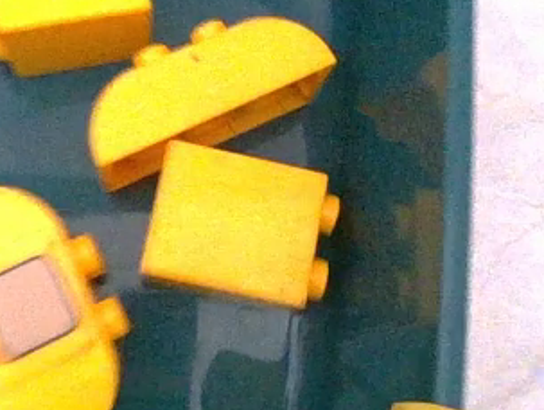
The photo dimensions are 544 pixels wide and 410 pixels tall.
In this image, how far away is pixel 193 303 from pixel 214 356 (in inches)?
0.60

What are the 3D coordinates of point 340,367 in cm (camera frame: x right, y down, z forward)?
(1.6, 3.9, 17.7)

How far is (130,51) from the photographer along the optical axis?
0.191 m

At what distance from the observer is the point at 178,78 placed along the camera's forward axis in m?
0.167

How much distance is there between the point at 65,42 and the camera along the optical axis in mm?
177

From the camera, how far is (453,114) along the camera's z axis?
0.146 metres

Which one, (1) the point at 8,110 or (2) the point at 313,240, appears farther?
(1) the point at 8,110

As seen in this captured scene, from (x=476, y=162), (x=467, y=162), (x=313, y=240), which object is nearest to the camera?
(x=467, y=162)

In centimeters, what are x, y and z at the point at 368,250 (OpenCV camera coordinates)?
(2.2, 1.1, 17.2)

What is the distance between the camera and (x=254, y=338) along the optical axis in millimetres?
192

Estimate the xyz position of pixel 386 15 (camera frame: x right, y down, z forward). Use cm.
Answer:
(2.8, -4.7, 17.7)

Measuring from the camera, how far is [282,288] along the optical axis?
0.163 metres

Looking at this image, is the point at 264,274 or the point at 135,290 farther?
the point at 135,290

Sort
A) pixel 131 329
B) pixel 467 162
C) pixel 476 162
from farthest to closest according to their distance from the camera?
pixel 476 162
pixel 131 329
pixel 467 162

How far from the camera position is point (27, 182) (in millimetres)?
187

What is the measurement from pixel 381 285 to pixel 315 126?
5.7 centimetres

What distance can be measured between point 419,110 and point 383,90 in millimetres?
20

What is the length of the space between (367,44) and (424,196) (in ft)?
0.180

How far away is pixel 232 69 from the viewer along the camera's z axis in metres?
0.169

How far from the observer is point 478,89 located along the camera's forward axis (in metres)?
0.219

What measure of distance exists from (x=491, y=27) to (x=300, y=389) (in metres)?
0.123

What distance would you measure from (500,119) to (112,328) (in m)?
0.131

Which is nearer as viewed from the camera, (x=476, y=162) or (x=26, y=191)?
(x=26, y=191)
